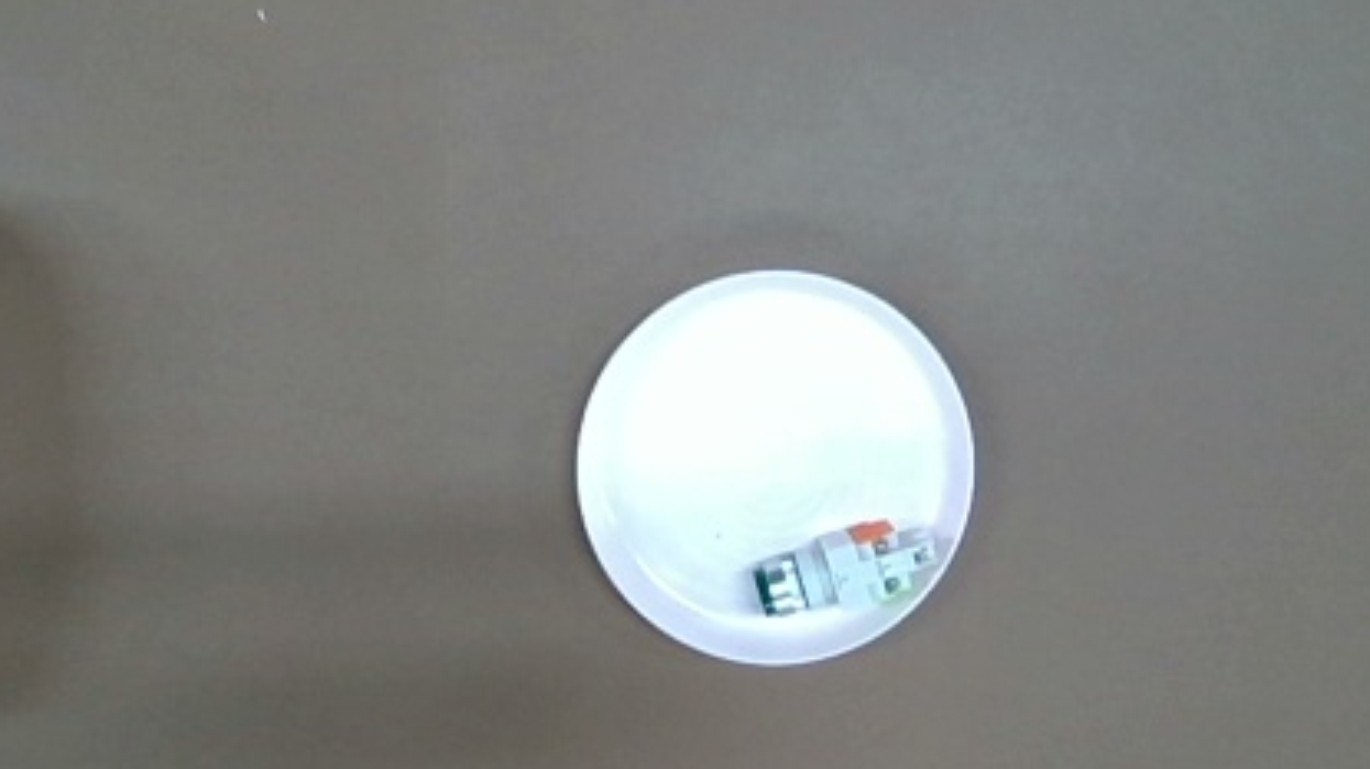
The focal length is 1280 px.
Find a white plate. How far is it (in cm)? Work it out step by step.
Position in the image: (770, 410)
Endpoints: (579, 468), (972, 468)
Size in pixels = 972 - 579 = 393 px
Physical size ≈ 18.5 cm
Distance = focal length × physical size / size in pixels = 1280 × 18.5 / 393 = 60.3 cm
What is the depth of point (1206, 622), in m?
0.62
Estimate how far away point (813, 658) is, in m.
0.60
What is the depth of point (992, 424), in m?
0.61
